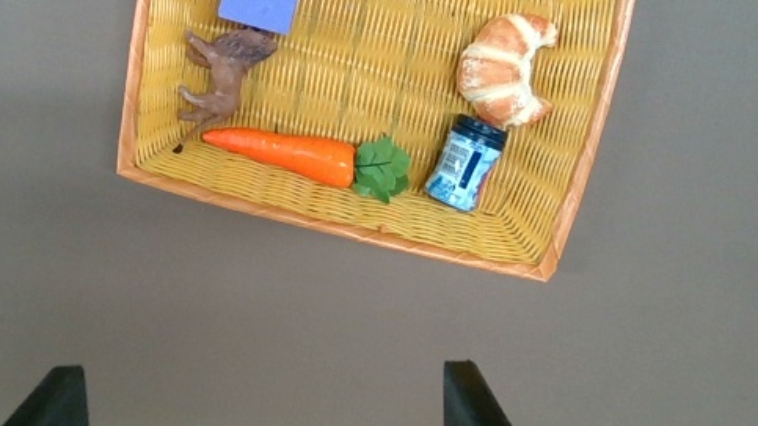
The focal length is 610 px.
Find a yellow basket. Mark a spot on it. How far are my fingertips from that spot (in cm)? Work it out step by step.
Where the fingertips would meet: at (267, 371), depth ~ 16.4 cm
Yellow basket: at (156, 7), depth ~ 49.8 cm
Ahead = object depth - fingertip depth = 49.8 - 16.4 = 33.4 cm
Right of the fingertips ~ -11.4 cm
Down from the fingertips ~ -17.7 cm
Distance = sqrt(ahead**2 + right**2 + down**2) = sqrt(33.4**2 + (-11.4)**2 + (-17.7)**2) = 39.5 cm
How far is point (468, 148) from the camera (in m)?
0.52
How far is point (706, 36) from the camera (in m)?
0.54
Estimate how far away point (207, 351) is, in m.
0.61
